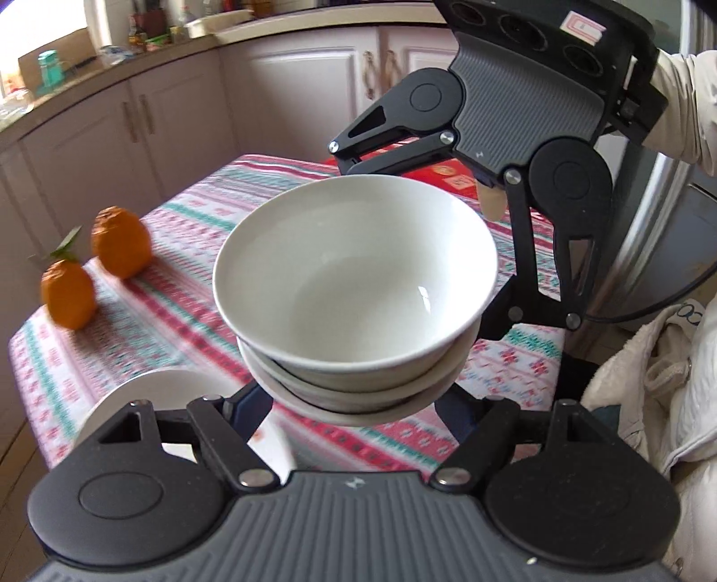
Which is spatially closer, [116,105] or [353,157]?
[353,157]

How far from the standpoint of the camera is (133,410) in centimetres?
8.3

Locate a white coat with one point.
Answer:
(650, 372)

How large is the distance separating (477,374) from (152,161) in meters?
1.123

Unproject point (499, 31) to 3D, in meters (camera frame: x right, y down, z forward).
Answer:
(0.070, -0.131, 0.110)

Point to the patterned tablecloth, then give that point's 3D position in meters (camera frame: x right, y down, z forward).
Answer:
(188,233), at (-0.230, -0.094, 0.417)

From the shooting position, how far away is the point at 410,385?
105mm

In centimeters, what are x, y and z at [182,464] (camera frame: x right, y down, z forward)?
(-3.7, 3.5, 5.8)

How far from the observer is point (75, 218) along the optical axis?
0.704 metres

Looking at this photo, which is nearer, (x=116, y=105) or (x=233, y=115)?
(x=116, y=105)

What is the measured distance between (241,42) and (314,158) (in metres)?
0.512

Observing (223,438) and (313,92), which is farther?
(313,92)

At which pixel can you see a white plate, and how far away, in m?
(173,387), 0.215 m

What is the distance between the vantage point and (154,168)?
0.902m

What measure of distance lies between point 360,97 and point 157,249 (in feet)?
2.372

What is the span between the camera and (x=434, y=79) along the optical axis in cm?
14.6

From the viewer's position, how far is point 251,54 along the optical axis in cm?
85.3

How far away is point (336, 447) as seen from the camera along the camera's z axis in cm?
21.7

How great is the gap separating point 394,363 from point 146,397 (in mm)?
212

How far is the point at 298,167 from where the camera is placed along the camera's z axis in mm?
530
